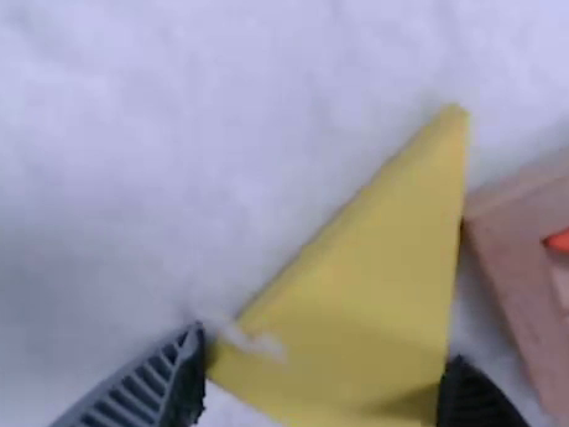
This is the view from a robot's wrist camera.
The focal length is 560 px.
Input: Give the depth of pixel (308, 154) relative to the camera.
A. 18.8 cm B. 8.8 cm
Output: B
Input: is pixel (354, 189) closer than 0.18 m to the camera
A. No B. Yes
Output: B
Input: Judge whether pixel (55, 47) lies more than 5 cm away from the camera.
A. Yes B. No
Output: A
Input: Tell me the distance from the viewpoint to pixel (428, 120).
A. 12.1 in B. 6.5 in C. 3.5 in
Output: C
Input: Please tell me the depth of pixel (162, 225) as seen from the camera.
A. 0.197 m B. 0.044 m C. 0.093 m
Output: C
